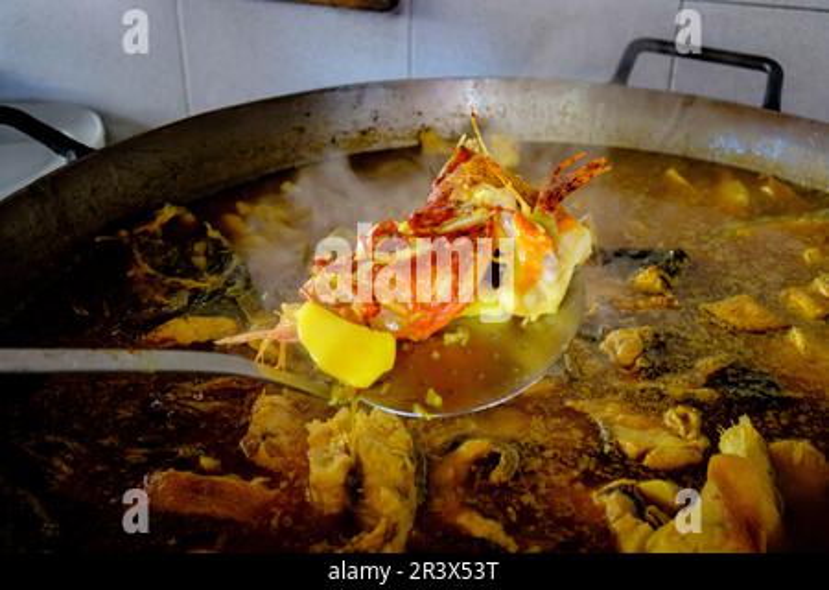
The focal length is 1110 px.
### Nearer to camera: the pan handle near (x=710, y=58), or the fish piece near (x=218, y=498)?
It's the fish piece.

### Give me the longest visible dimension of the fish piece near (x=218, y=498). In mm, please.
close to 83 millimeters

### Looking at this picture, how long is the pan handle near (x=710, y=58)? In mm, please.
My estimate is 129 millimeters.

